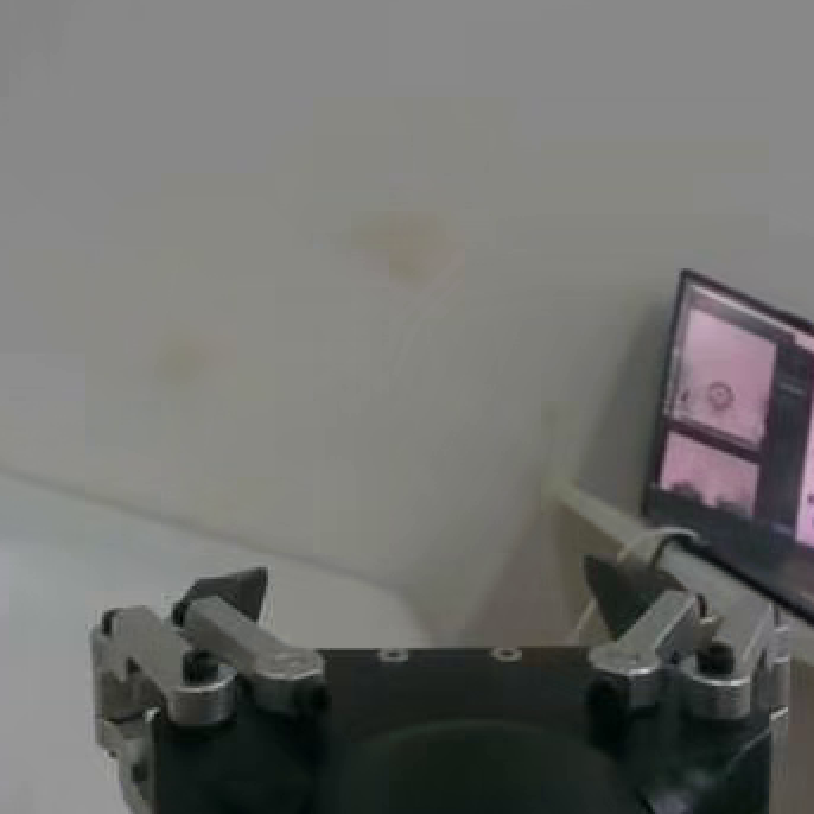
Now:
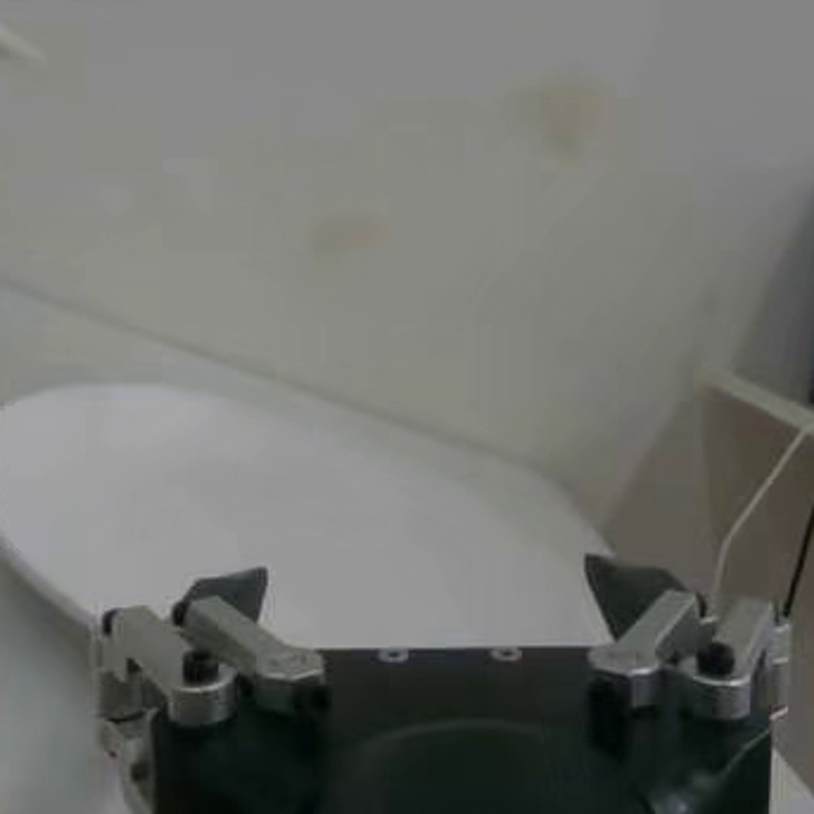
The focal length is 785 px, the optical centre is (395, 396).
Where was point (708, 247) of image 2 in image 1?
[546, 365]
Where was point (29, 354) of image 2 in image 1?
out of view
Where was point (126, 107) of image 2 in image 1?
out of view
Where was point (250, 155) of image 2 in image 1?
[87, 285]
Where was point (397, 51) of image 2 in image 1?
[233, 185]
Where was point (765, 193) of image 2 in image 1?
[597, 313]
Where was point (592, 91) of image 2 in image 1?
[425, 221]
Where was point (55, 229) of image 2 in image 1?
out of view
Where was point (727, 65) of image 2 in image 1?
[552, 197]
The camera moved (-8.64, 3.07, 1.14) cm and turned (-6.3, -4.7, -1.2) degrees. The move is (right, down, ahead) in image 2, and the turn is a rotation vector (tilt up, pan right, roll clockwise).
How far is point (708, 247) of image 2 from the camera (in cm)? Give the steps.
In image 1: (546, 365)
Lens distortion: small
With the camera's turn undone = (546, 365) rotated by (6.3, 4.7, 1.2) degrees = (618, 280)
Disparity in x = 618 − 708 = -90 px
Pixels from centre = 618 − 395 = 223 px
Depth = (focal length × move right − pixels from centre × move ahead) ÷ disparity = (785 × (-8.64) − 223 × 1.14) ÷ (-90) = (-6782.4 − 254.22) ÷ (-90) = -7036.62 ÷ (-90) = 78.2 cm
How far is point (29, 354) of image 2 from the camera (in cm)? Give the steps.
In image 1: out of view, so can't triangulate
Estimated depth ≈ 54.6 cm
